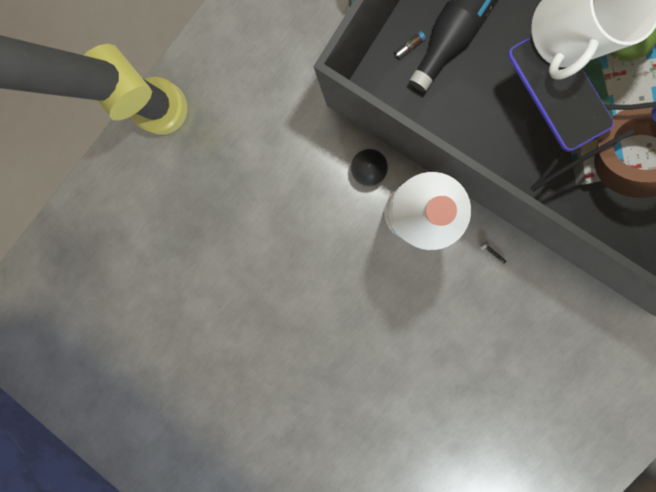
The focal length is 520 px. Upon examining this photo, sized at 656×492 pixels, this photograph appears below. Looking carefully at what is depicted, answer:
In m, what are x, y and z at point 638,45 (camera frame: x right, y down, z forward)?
(0.412, -0.266, 0.689)

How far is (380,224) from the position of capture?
82.5 cm

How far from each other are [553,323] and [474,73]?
40.8 cm

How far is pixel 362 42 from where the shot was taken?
73.1 centimetres

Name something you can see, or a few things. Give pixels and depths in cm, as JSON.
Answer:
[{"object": "phone", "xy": [562, 98], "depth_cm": 64.4}, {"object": "battery", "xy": [410, 45], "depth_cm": 78.8}, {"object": "mug", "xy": [583, 33], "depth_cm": 56.0}, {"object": "bottle", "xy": [450, 37], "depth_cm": 74.5}]

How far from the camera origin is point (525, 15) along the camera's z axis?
0.788 metres

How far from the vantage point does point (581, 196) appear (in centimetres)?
79.8

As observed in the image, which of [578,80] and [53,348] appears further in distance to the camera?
[53,348]

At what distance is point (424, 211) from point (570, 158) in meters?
0.395

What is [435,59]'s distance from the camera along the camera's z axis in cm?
75.7

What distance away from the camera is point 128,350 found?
0.866 m

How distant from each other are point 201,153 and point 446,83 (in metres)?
0.402

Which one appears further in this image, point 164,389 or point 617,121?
point 164,389

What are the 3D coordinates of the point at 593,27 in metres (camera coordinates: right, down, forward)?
(0.278, -0.229, 0.544)

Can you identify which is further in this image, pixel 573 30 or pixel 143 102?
pixel 143 102

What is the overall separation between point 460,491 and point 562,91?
2.053 ft

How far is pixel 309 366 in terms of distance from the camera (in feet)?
2.777

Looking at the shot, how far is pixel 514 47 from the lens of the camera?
2.120 feet
